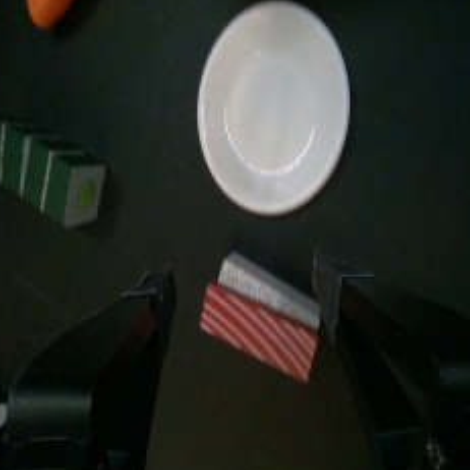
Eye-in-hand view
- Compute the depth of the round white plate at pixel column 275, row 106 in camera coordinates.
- It's 19.9 centimeters away.
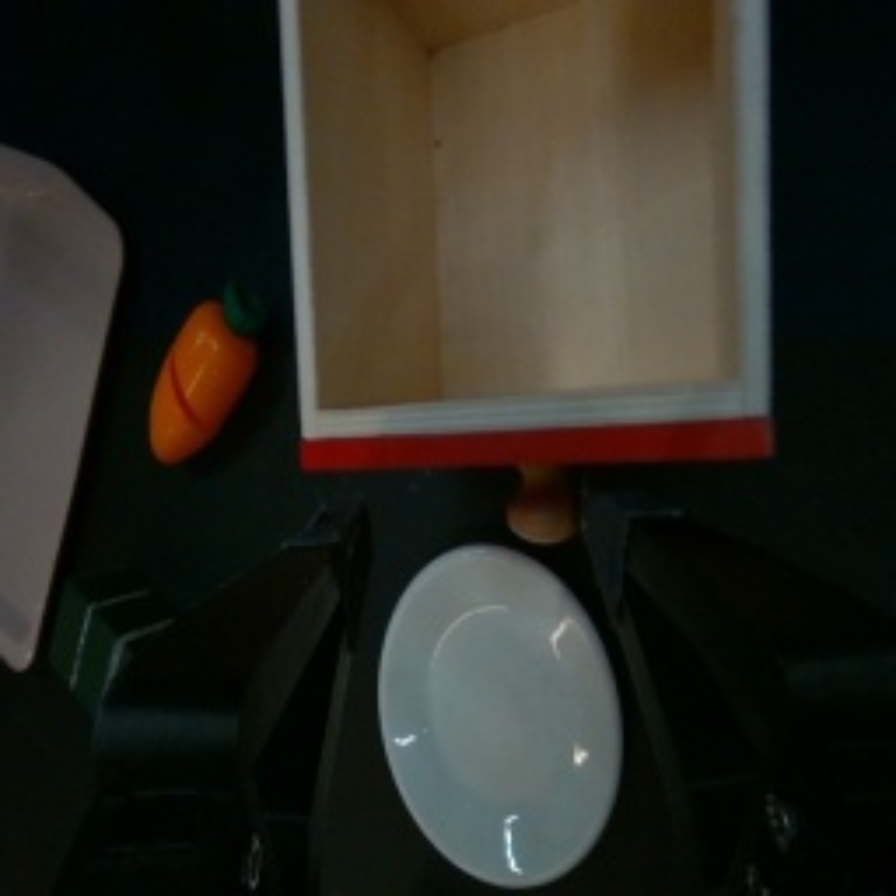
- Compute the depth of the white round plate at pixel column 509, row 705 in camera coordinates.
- It's 20.0 centimeters away.
